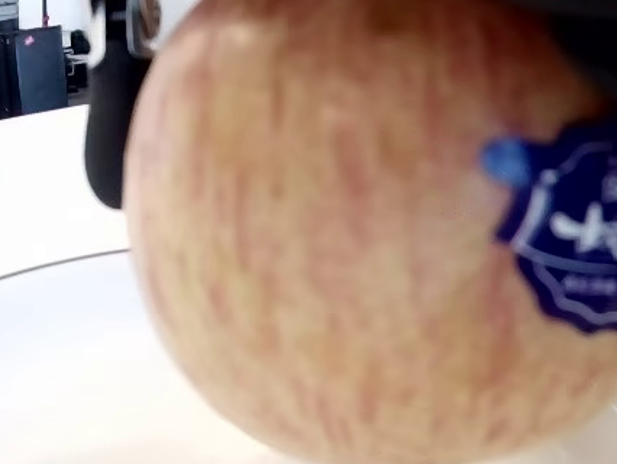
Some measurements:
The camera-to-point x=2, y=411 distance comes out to 4.7 inches.
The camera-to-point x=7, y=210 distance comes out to 12.1 inches.
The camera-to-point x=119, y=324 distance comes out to 5.9 inches.
